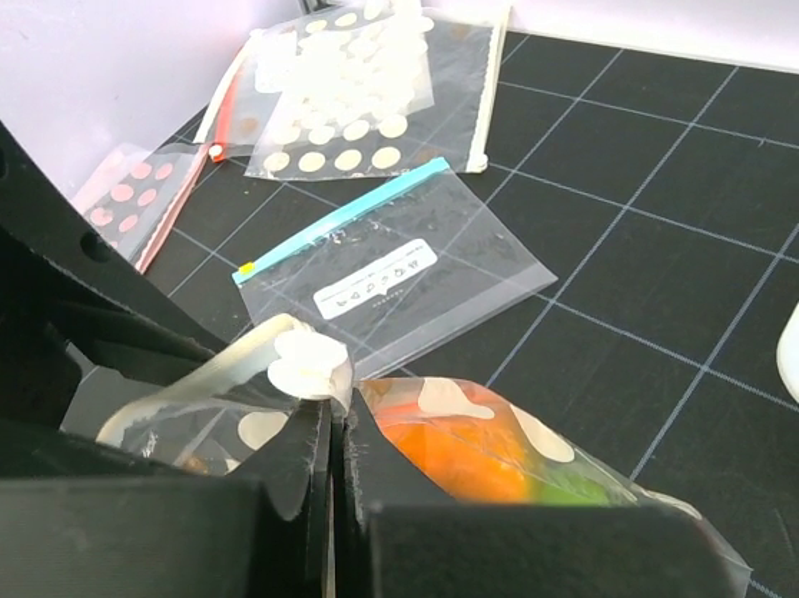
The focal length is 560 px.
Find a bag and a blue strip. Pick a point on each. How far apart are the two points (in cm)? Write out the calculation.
Bag: at (403, 269), depth ≈ 47.9 cm
Blue strip: at (413, 179), depth ≈ 52.4 cm
Offset in the image plane ≈ 9.1 cm
Depth offset = 52.4 - 47.9 = 4.5 cm
Straight-line distance = sqrt(offset in the image plane^2 + depth offset^2) = sqrt(9.1^2 + 4.5^2) = 10.2 cm
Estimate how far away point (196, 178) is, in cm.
64.4
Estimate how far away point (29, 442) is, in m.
0.125
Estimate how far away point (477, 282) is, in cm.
44.7
